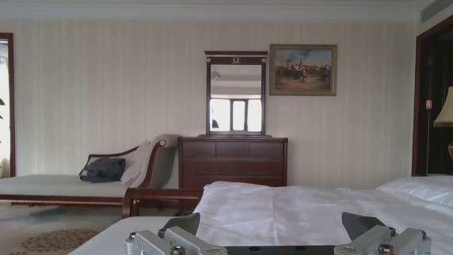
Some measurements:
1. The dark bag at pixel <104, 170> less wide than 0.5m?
Yes
